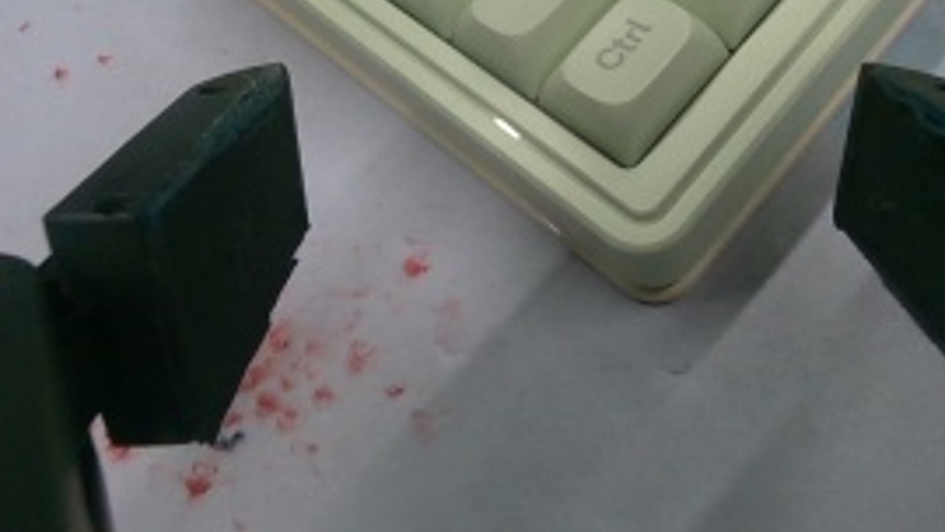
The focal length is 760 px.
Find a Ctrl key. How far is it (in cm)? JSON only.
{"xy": [631, 75], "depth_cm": 10.3}
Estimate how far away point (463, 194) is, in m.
0.14
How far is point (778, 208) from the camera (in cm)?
11.9
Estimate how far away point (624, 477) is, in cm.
10.9
